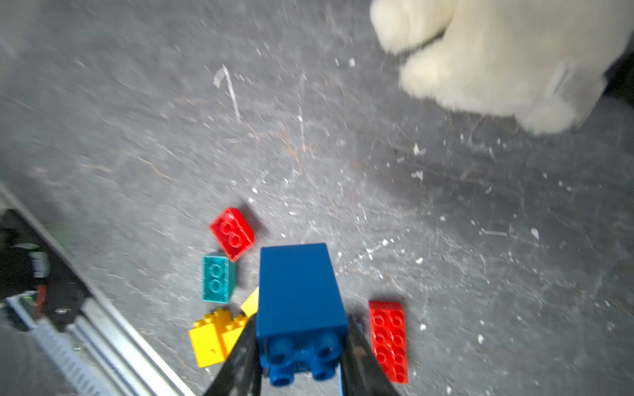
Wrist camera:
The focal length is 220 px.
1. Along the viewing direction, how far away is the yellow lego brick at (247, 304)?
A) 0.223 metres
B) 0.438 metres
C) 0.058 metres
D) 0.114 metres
A
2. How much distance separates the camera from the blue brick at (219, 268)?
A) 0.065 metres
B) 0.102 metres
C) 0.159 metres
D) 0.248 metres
D
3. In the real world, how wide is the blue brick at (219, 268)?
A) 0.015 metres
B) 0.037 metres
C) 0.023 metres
B
